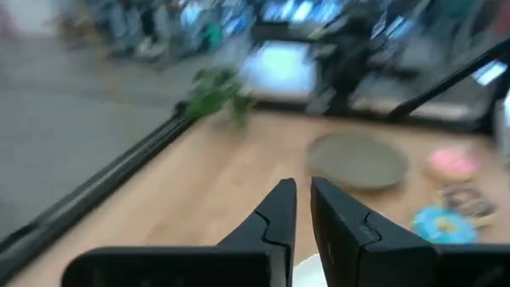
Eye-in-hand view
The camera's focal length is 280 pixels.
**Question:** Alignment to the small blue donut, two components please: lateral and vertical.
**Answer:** In its own frame, the gripper should go toward the small blue donut by 0.223 m to the right and 0.194 m down.

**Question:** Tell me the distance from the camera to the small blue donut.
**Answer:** The distance from the camera to the small blue donut is 0.384 m.

